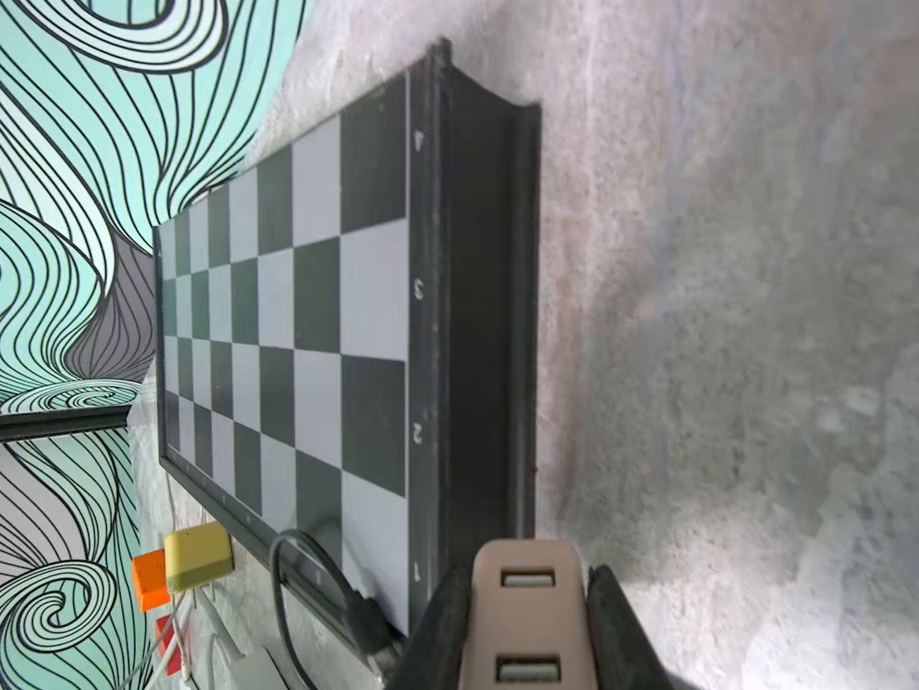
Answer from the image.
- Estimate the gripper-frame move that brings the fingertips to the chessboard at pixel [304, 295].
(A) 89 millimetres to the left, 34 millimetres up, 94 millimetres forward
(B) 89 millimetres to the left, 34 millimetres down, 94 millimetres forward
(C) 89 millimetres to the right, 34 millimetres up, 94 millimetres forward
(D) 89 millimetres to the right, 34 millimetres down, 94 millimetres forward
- (A)
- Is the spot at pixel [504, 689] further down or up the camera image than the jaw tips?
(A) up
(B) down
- (B)
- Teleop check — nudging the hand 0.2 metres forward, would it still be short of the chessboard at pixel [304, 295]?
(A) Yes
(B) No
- (B)
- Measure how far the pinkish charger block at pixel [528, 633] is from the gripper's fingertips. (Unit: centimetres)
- 1.6 centimetres
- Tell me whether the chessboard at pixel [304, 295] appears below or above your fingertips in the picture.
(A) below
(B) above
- (B)
